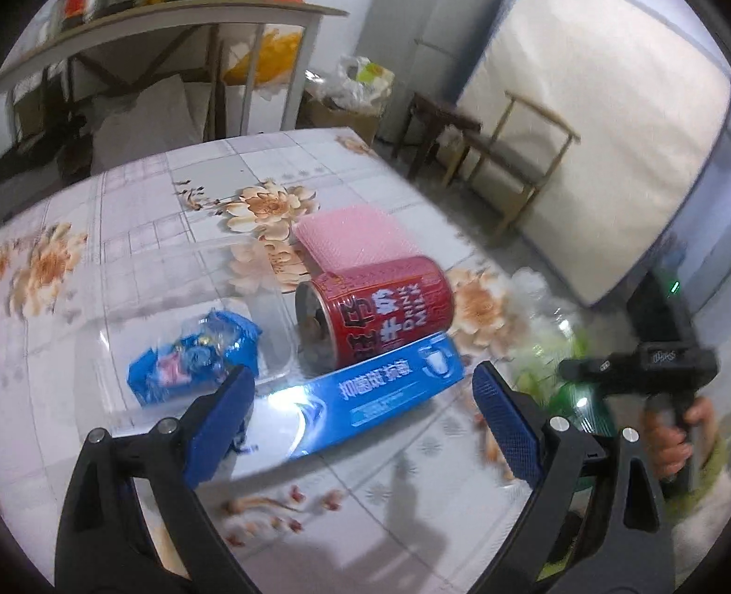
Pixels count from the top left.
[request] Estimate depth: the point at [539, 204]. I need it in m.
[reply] 1.280 metres.
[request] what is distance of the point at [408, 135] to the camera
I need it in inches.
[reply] 59.4 inches.
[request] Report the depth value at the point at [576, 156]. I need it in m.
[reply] 1.032 metres.
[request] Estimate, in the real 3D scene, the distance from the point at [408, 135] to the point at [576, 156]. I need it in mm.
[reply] 974 millimetres.
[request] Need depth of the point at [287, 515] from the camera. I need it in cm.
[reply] 11.7 centimetres.
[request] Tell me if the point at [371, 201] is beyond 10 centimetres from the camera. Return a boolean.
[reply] True
